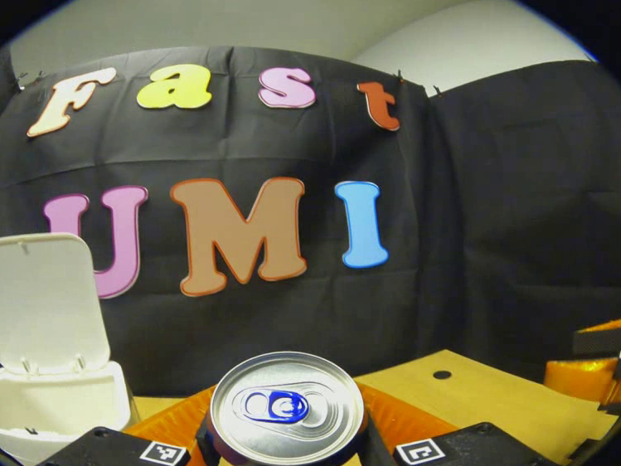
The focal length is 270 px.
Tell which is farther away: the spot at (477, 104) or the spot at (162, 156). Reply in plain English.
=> Given the spot at (477, 104) and the spot at (162, 156), the farther one from the lens is the spot at (477, 104).
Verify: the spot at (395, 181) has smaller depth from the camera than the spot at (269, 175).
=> nope
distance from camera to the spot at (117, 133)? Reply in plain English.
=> From the lens, the spot at (117, 133) is about 52.1 centimeters away.
